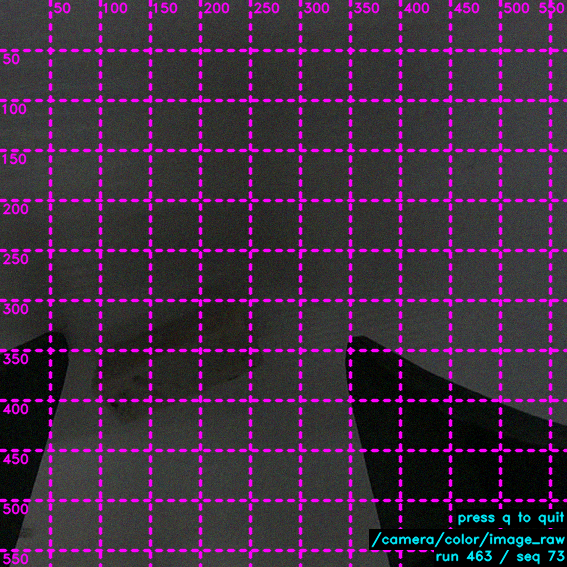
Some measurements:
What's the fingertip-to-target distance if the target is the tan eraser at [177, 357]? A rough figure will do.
roughly 1 centimetre

